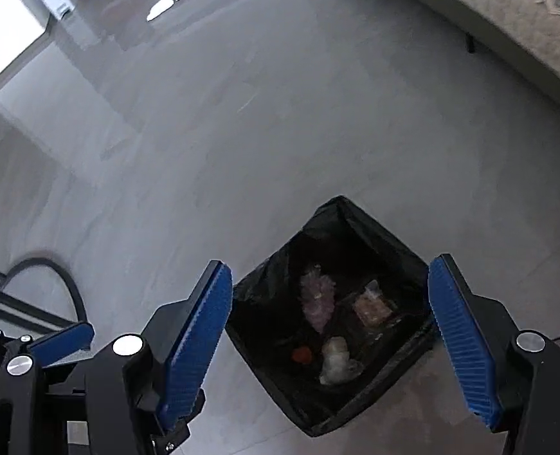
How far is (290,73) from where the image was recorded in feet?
4.00

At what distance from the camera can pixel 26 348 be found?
21.0cm

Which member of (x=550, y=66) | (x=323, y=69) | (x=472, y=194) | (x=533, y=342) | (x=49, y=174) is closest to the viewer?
(x=533, y=342)

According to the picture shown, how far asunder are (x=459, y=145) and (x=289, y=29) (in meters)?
0.80

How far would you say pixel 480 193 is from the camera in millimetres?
838

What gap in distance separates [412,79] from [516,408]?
1.13 m

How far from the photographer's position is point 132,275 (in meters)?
1.10

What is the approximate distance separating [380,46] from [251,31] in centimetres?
55.4

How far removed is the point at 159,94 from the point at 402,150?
0.97 meters

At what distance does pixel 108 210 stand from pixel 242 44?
0.79 m

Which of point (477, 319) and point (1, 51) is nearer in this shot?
point (477, 319)

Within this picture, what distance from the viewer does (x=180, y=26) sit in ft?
5.38

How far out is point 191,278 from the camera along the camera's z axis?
1029 mm

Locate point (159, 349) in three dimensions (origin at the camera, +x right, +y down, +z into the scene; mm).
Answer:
(-28, 28, 85)

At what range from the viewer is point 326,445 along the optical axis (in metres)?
0.75

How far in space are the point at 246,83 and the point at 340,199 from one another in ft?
2.43

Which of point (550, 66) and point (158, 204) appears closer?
point (550, 66)

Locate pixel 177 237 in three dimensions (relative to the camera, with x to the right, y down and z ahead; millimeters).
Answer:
(-291, 34, 1099)

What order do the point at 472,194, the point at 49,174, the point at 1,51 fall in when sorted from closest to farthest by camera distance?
the point at 472,194
the point at 49,174
the point at 1,51

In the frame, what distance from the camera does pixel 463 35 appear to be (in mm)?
1024

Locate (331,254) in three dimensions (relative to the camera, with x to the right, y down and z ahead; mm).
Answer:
(103, 55, 791)

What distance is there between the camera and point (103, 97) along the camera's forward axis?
1.59 meters

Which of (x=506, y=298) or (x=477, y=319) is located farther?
(x=506, y=298)
